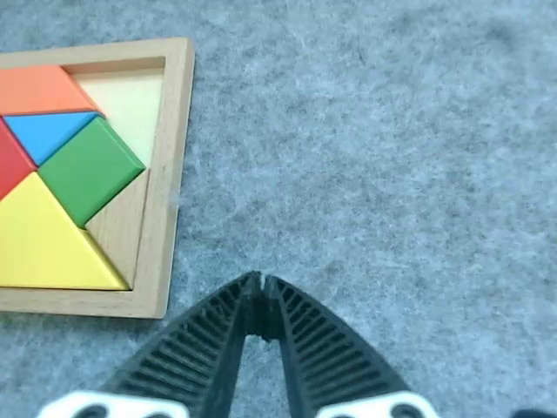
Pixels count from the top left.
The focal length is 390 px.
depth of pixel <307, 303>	4 in
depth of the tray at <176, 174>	6 in
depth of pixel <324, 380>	3 in
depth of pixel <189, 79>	7 in
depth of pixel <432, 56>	6 in
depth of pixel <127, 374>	3 in
